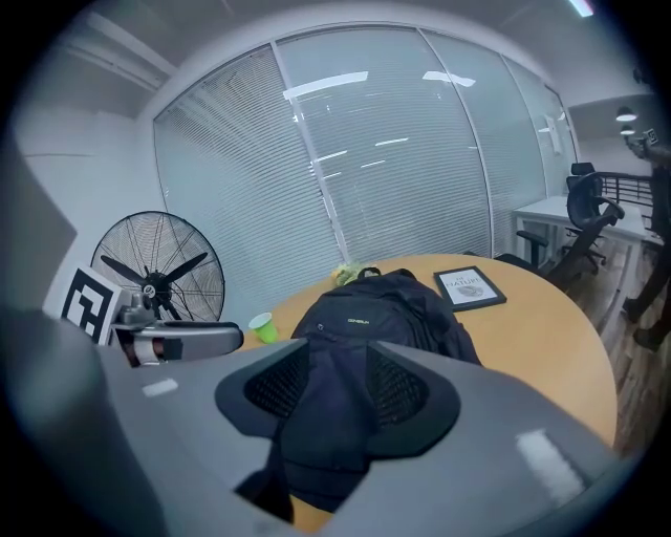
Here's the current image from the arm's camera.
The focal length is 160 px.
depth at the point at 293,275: 94cm
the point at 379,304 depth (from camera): 39cm
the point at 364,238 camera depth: 90cm
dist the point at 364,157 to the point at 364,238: 45cm
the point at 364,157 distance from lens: 76cm
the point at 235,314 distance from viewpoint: 101cm
